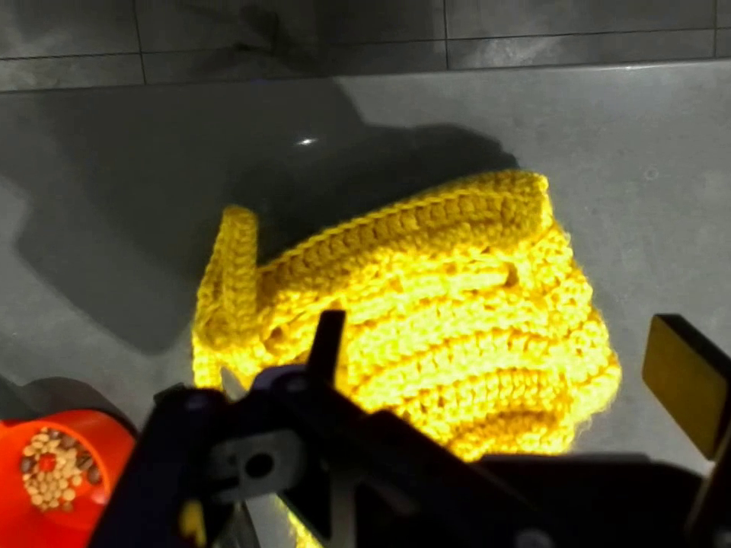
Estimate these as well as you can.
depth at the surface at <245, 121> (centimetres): 26.5
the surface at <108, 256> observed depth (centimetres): 27.1
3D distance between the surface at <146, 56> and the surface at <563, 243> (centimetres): 103.5
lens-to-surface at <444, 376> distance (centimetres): 23.7
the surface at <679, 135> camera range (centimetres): 28.0
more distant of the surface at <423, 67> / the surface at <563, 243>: surface at <423, 67>
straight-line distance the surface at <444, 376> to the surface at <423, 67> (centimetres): 98.5
